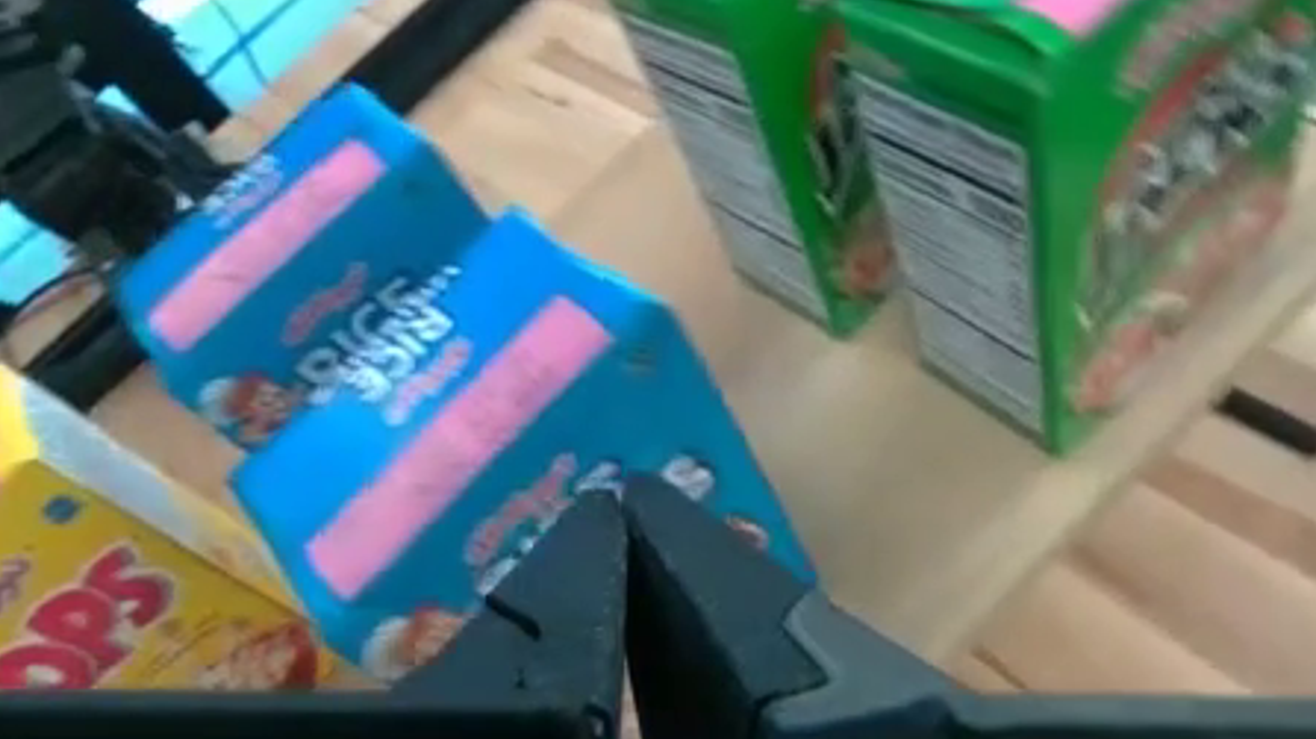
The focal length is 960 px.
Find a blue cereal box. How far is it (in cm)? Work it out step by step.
Pixel: (422, 478)
Endpoints: (310, 609), (702, 369)
Size in the image = √((702 − 310)² + (609 − 369)²) = 460 px
Real size ≈ 7.1 cm
Distance = focal length × real size ÷ size in the image = 960 × 7.1 ÷ 460 = 14.8 cm
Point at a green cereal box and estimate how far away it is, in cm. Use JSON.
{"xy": [1087, 19], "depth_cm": 13.7}
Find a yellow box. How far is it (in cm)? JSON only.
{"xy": [1, 563], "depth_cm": 20.1}
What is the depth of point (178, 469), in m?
0.589
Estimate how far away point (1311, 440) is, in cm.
32.9
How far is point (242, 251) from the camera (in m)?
0.189
